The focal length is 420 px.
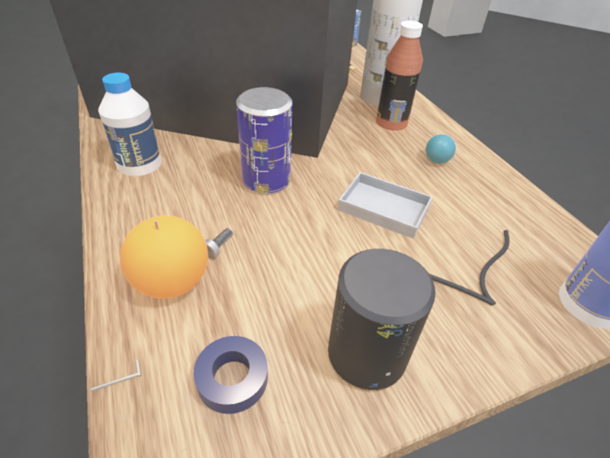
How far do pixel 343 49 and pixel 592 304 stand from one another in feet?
1.60

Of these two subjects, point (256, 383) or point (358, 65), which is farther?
point (358, 65)

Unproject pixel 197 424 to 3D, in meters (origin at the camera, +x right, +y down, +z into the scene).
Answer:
(-0.088, 0.159, 0.343)

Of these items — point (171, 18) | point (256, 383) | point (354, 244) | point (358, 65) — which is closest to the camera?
point (256, 383)

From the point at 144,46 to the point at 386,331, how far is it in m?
0.50

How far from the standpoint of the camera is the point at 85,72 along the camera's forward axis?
2.047 feet

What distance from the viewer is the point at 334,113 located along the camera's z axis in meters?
0.70

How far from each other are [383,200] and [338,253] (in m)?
0.12

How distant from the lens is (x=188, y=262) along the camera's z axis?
0.39m

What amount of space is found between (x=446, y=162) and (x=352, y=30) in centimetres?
29.0

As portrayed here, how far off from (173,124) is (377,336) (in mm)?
490

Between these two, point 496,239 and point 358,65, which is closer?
point 496,239

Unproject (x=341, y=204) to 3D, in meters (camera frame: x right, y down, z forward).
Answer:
(0.047, -0.031, 0.531)

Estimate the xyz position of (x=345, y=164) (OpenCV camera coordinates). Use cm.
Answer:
(6.0, -9.5, 61.6)

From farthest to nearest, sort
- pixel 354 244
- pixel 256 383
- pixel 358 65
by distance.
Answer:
pixel 358 65 > pixel 354 244 > pixel 256 383

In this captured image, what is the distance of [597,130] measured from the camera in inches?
80.30

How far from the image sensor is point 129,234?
0.40 metres

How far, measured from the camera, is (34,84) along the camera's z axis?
2142 mm

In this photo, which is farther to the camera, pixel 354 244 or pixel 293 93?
pixel 293 93

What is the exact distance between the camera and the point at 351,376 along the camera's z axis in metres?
0.36

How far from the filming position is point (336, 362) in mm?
365

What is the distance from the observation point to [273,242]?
0.49 meters

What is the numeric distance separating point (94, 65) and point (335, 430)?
58.7 cm
